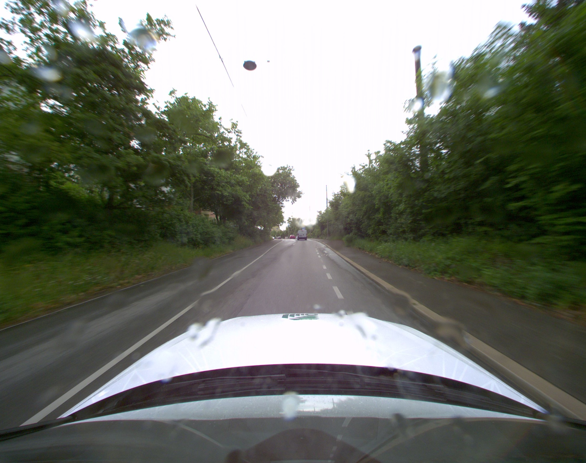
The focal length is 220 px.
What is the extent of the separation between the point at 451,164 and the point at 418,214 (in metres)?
2.92

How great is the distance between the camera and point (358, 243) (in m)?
16.3

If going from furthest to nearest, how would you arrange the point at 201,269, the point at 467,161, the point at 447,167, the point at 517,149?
the point at 201,269
the point at 447,167
the point at 467,161
the point at 517,149

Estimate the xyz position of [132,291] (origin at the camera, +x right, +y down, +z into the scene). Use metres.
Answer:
(-5.05, 1.87, 6.73)

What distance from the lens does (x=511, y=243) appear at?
18.0 ft

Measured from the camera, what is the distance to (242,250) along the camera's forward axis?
2283 centimetres

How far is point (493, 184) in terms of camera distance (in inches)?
211

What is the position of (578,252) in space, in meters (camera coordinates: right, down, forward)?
(5.33, 0.41, 4.15)

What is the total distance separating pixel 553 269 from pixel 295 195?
133ft

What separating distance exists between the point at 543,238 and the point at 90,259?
13.0 metres

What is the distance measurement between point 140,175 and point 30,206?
300cm

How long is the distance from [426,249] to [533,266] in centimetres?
339

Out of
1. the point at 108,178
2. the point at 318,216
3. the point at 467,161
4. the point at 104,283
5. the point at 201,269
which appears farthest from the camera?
the point at 318,216

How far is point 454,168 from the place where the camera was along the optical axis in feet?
20.2

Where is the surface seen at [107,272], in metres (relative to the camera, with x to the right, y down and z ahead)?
(-6.60, 1.47, 7.66)

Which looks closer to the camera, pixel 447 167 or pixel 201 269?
pixel 447 167

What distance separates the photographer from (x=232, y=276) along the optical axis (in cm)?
811

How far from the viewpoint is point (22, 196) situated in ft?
21.4

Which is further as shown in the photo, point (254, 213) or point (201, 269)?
point (254, 213)

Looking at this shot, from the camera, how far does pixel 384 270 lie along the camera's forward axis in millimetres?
7628

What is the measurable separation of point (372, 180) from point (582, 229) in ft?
34.0

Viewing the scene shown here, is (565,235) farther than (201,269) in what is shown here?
No

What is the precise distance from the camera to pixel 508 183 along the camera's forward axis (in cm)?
456
